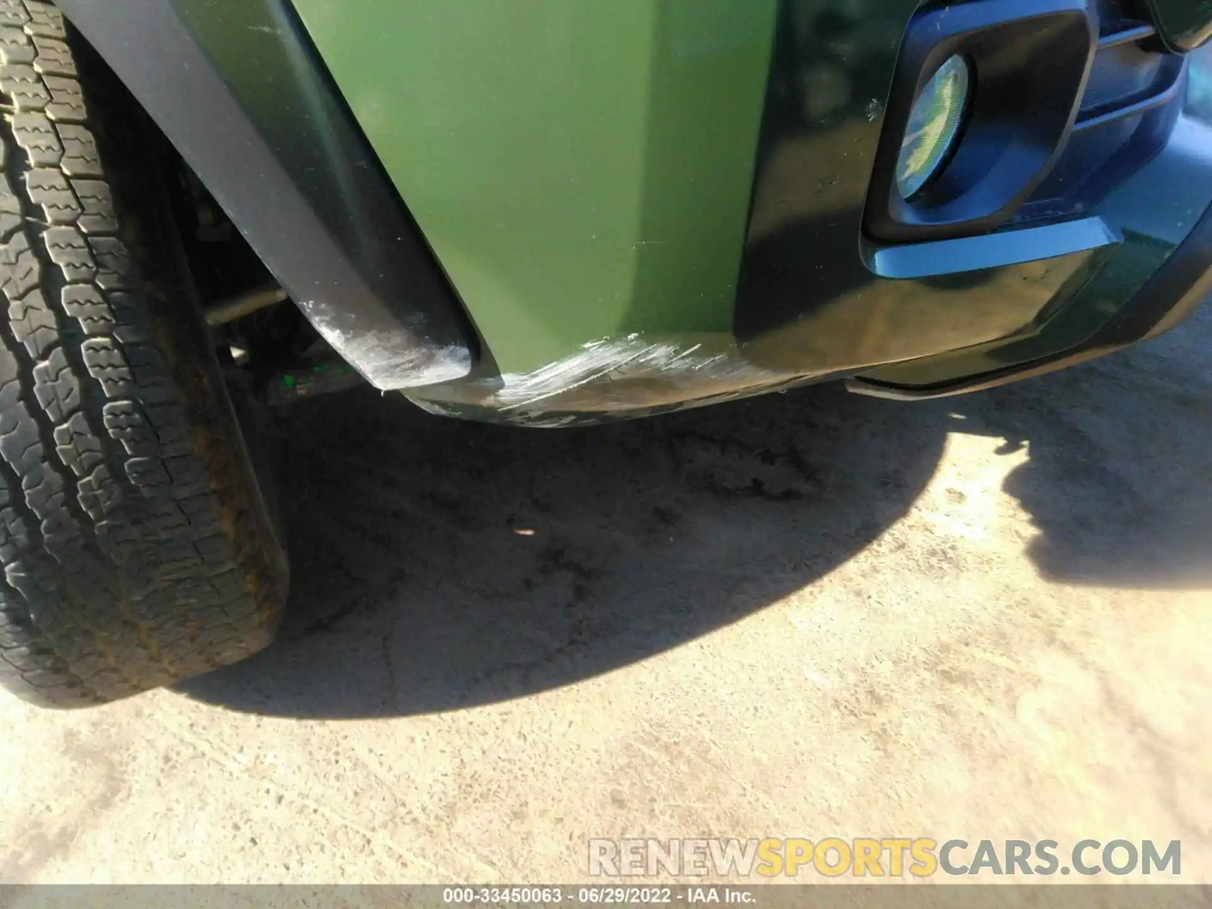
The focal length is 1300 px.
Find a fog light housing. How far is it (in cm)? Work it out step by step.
Pixel: (933, 126)
Endpoints: (904, 197), (962, 57)
Size in pixels = sqrt((962 - 904)^2 + (197 - 57)^2) = 152 px
Physical size ≈ 9.5 cm
Depth = focal length * physical size / size in pixels = 1300 * 9.5 / 152 = 81.2 cm
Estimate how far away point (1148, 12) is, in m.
0.848
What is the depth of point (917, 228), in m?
0.804
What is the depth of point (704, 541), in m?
1.179
